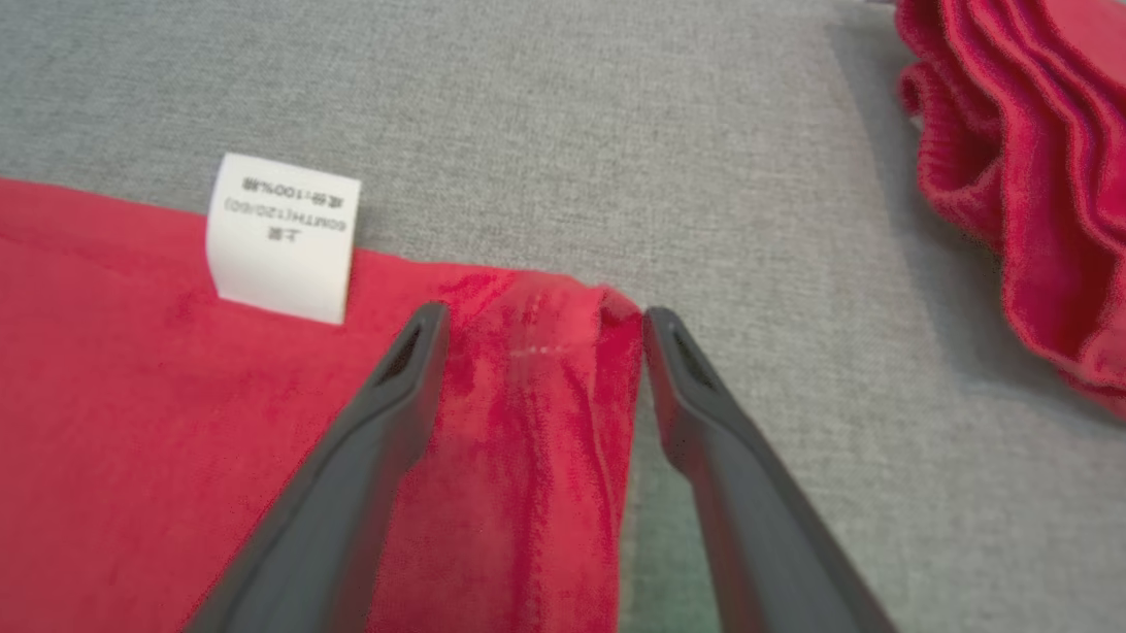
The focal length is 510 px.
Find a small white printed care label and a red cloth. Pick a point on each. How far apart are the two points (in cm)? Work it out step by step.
Small white printed care label: pixel (280, 221), depth ≈ 9.7 cm
Red cloth: pixel (116, 403), depth ≈ 9.1 cm
Offset across the image ≈ 4.5 cm
Depth offset = 9.7 − 9.1 = 0.6 cm
Total distance = √(offset across the image² + depth offset²) = √(4.5² + 0.6²) = 4.5 cm
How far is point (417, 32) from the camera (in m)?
0.152
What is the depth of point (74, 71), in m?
0.133
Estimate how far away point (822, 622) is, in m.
0.054
